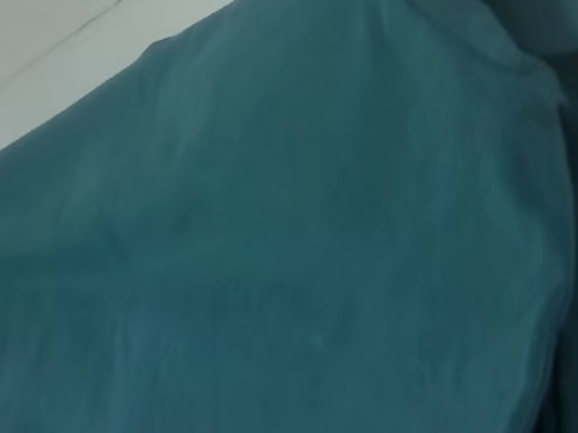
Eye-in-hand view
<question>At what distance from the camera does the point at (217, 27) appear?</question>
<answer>396 mm</answer>
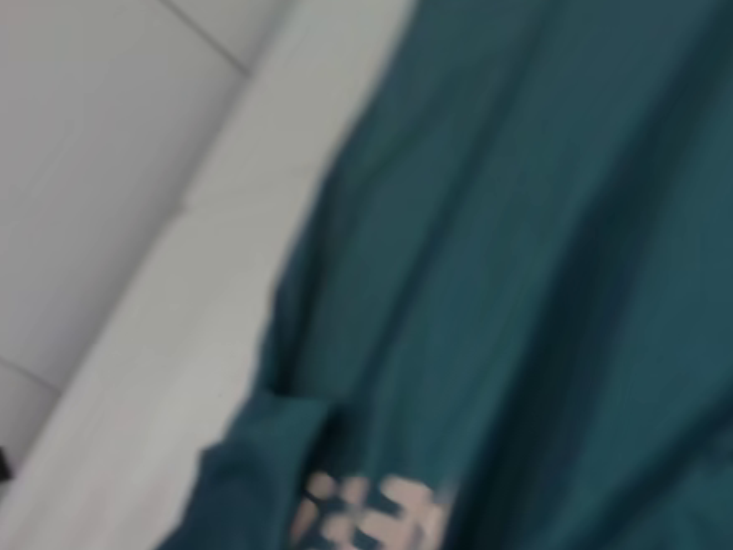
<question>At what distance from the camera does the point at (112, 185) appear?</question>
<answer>1026 mm</answer>
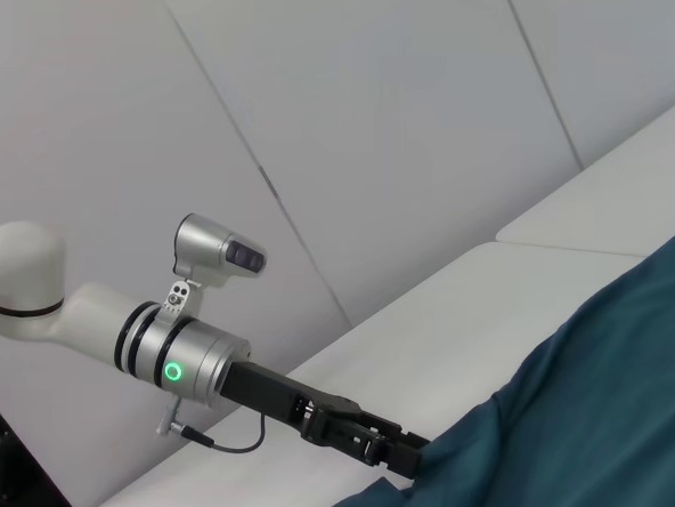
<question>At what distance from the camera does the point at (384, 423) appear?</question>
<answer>517 mm</answer>
